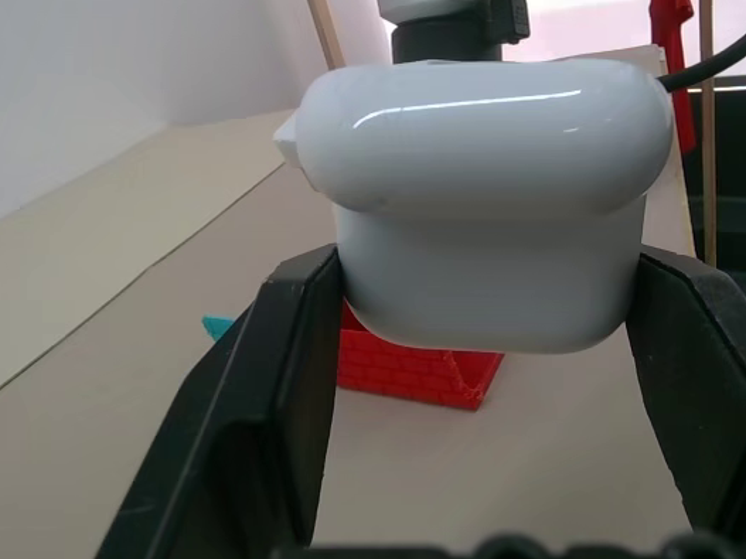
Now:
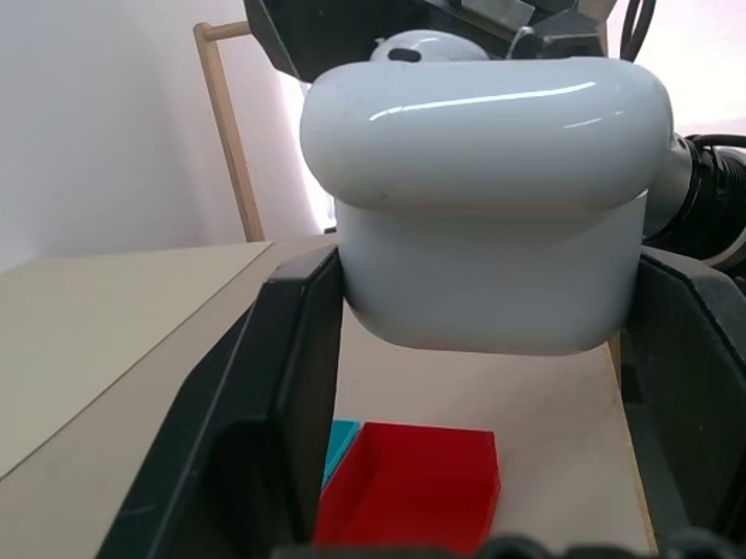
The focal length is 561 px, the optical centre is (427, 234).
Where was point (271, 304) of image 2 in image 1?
on the gripper
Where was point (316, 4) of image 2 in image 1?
out of view
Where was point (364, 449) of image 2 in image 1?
hidden
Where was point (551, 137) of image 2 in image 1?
moved
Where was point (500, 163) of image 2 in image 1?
moved
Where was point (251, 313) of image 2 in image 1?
on the gripper
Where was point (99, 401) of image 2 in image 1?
[224, 208]
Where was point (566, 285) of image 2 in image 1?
moved
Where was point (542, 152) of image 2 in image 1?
moved
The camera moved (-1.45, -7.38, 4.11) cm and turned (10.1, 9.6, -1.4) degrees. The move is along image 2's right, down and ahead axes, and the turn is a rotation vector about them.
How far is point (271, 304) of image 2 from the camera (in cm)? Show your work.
Same point in image 1: it moves with the camera, so can't triangulate
Depth ≈ 7.6 cm
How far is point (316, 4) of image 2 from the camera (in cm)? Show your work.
Same point in image 1: out of view, so can't triangulate
Depth ≈ 13.5 cm
